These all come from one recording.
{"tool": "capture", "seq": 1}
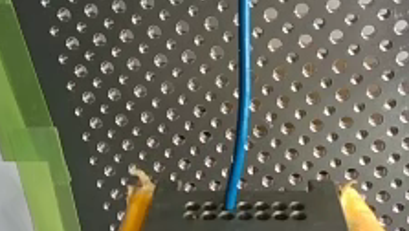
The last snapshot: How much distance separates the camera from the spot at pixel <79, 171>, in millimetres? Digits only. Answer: 430
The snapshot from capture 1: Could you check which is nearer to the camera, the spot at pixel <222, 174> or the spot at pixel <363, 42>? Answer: spot at pixel <363, 42>
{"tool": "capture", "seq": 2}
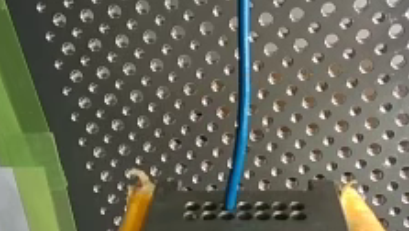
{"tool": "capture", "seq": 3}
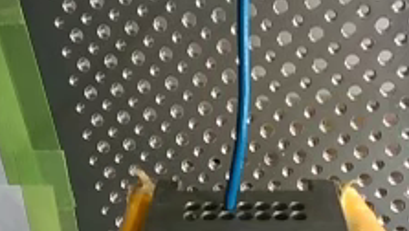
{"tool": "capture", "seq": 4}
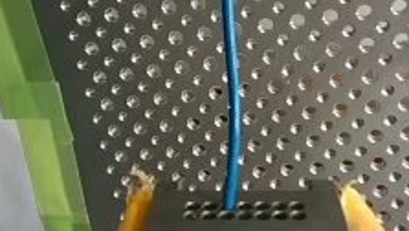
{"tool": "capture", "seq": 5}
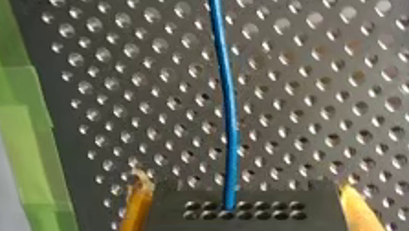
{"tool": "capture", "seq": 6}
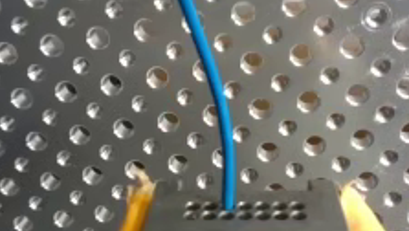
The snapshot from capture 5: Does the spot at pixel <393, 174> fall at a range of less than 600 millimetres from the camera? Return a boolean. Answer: True
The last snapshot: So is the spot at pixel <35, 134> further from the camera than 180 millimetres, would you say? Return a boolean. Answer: True
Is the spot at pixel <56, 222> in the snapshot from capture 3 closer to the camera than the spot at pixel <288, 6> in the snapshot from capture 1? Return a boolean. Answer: False
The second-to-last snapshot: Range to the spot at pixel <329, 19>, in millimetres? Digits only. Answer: 329
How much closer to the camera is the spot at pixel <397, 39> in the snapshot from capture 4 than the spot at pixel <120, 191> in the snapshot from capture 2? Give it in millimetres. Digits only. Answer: 96
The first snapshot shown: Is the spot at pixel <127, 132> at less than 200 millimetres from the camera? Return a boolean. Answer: False
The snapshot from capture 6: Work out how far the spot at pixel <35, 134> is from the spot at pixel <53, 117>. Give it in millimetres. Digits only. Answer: 13
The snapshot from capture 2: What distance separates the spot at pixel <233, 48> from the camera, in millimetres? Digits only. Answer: 369
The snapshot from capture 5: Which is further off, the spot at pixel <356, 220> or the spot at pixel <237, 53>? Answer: spot at pixel <237, 53>
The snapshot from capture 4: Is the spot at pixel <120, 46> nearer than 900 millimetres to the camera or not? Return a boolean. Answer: True
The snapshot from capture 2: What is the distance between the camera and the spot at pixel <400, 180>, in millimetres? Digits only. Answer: 380
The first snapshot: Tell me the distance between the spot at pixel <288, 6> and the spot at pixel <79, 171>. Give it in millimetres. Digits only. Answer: 203
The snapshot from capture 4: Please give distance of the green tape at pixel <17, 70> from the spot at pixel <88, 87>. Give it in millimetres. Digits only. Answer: 53
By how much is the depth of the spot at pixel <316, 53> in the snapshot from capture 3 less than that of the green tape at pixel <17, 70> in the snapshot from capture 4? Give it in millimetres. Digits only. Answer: 54
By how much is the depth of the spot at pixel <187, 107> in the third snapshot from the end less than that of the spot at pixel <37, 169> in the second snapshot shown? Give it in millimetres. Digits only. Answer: 58
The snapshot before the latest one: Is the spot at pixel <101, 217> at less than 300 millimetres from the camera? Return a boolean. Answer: False
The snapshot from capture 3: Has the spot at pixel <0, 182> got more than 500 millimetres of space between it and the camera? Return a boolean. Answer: False
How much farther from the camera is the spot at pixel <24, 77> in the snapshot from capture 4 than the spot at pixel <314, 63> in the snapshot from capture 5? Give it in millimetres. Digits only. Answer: 60
